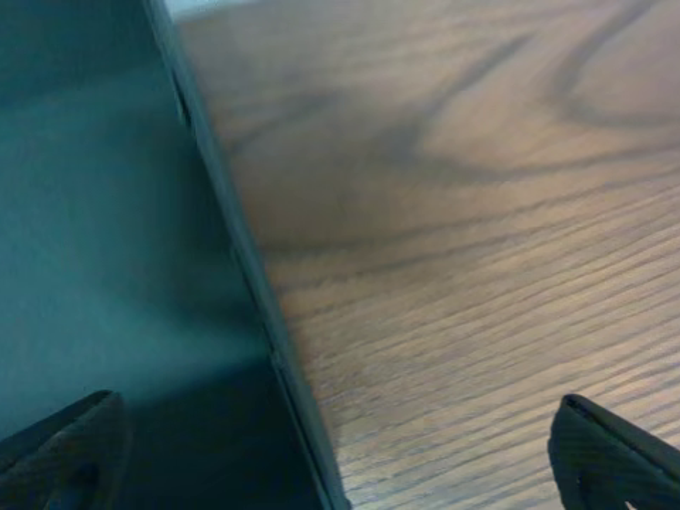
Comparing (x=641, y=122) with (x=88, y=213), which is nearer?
(x=88, y=213)

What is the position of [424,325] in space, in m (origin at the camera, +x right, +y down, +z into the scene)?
(0.037, 0.031, 0.203)

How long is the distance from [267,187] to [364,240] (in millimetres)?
51

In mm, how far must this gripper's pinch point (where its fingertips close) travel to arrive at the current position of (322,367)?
102

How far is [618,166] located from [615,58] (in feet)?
0.197

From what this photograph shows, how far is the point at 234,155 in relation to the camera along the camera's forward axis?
0.698 feet

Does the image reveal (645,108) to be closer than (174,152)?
No

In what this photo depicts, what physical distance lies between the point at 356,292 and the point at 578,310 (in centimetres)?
10.2

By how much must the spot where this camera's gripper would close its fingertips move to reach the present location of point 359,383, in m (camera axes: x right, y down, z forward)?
(0.010, 0.021, 0.101)

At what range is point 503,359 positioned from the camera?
0.202 m

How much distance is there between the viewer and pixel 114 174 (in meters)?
0.208

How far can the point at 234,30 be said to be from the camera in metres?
0.228

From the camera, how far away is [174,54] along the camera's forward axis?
0.222 meters

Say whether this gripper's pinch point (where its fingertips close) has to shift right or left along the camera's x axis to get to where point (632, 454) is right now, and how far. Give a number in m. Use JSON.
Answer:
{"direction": "right", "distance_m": 0.047}

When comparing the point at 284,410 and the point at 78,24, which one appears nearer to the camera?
the point at 284,410

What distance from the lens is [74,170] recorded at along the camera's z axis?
0.207m

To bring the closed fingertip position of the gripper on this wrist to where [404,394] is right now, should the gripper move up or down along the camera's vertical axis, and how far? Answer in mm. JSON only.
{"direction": "down", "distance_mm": 26}

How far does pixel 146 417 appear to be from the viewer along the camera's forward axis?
187mm

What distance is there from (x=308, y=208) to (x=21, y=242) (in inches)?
4.95

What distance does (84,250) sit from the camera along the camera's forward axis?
0.654 ft

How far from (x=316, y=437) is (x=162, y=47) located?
0.639 ft

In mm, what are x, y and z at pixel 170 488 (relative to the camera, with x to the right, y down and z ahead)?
(-68, 93, 182)

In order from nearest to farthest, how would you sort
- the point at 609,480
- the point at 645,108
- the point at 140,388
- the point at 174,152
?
the point at 609,480
the point at 140,388
the point at 174,152
the point at 645,108

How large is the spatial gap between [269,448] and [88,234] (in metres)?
0.121

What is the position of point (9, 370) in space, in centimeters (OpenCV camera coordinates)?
(-13.6, 4.8, 18.7)

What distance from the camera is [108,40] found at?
220 mm

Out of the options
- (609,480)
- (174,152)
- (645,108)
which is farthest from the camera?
(645,108)
